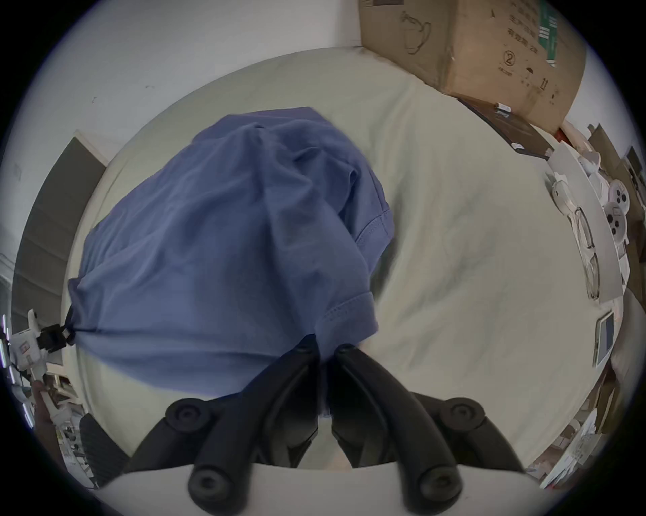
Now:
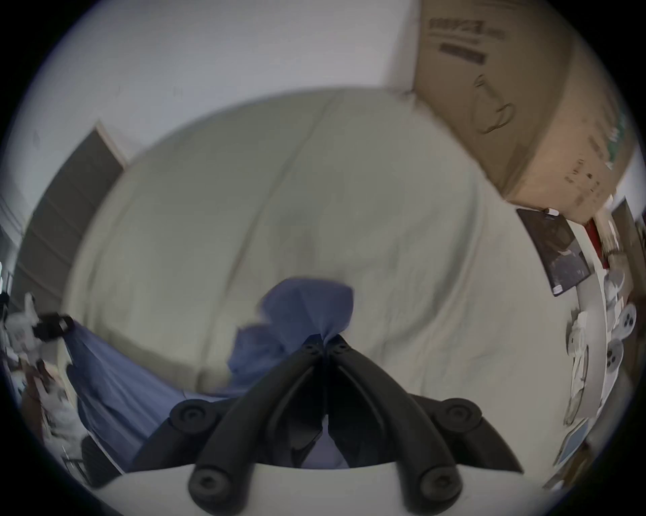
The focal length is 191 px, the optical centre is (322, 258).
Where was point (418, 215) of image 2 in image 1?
[350, 98]
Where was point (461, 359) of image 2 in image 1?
[409, 170]
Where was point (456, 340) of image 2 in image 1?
[397, 156]
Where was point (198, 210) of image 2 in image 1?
[175, 144]
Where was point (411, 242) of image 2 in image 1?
[343, 110]
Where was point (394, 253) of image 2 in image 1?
[328, 116]
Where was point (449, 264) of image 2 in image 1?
[379, 117]
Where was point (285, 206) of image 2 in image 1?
[243, 116]
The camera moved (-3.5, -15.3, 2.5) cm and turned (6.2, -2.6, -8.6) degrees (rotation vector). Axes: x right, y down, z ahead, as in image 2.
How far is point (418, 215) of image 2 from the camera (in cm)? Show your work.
Same point in image 1: (350, 98)
Lens distortion: too large to triangulate
Depth by eye ≈ 21.7 cm
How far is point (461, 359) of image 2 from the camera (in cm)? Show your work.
Same point in image 1: (409, 170)
Lens distortion: too large to triangulate
Depth by eye ≈ 13.7 cm
